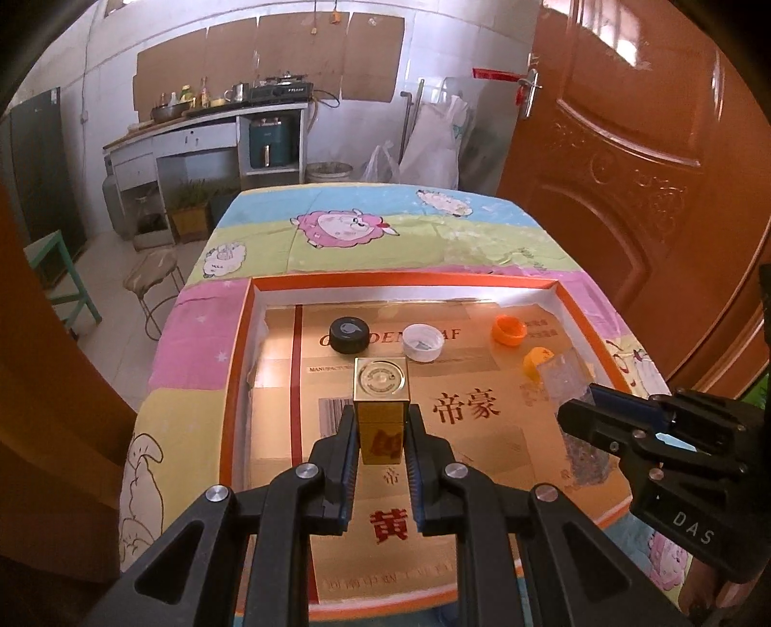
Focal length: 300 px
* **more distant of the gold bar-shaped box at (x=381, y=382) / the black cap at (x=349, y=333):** The black cap.
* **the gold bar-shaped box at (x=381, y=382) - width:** 1.7 cm.
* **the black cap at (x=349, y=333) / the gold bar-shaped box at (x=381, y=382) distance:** 12.2 cm.
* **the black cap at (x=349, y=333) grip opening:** 2.9 cm.
